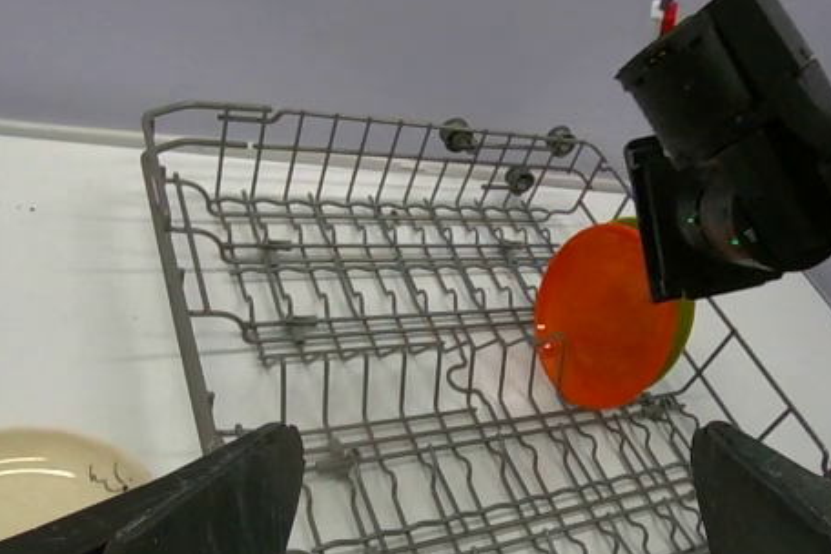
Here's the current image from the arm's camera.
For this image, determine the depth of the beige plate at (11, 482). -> About 39 cm.
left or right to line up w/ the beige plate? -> Left.
